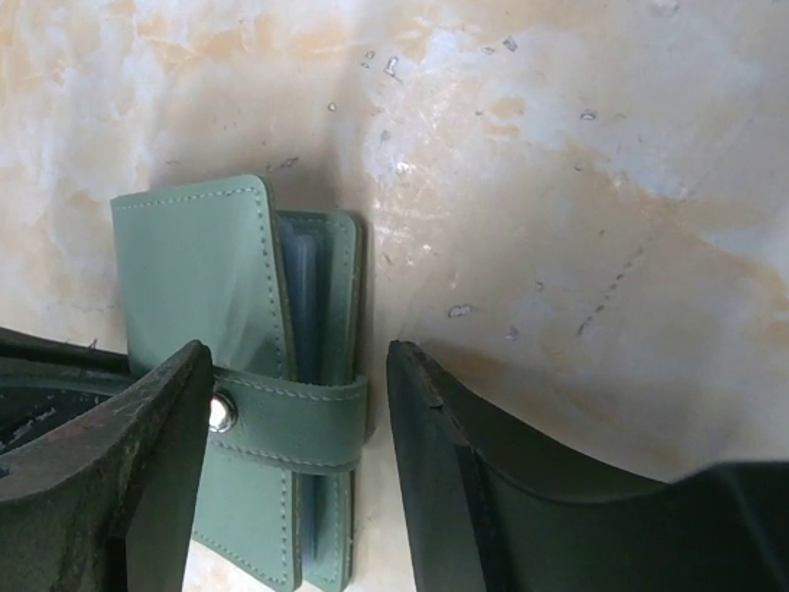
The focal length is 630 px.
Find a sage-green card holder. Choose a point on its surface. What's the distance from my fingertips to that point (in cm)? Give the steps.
Where the fingertips would meet: at (303, 352), depth ~ 14.9 cm
Sage-green card holder: at (198, 237), depth ~ 16.2 cm
Ahead = object depth - fingertip depth = 16.2 - 14.9 = 1.3 cm
Right of the fingertips ~ -2.7 cm
Down from the fingertips ~ -2.8 cm
Straight-line distance = sqrt(ahead**2 + right**2 + down**2) = sqrt(1.3**2 + (-2.7)**2 + (-2.8)**2) = 4.1 cm
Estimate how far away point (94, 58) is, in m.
0.217
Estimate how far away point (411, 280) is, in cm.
15.0
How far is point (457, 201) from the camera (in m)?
0.141
